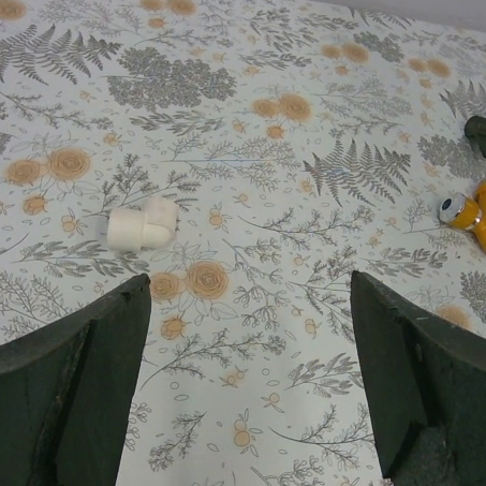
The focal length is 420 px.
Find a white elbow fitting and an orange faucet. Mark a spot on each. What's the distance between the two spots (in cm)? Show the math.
White elbow fitting: pixel (148, 227), depth ≈ 36.9 cm
Orange faucet: pixel (462, 212), depth ≈ 47.4 cm
Offset across the image ≈ 32.9 cm
Depth offset = 47.4 - 36.9 = 10.5 cm
Straight-line distance = √(offset across the image² + depth offset²) = √(32.9² + 10.5²) = 34.5 cm
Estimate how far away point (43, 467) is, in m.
0.074
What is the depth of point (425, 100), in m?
0.613
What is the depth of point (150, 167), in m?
0.439
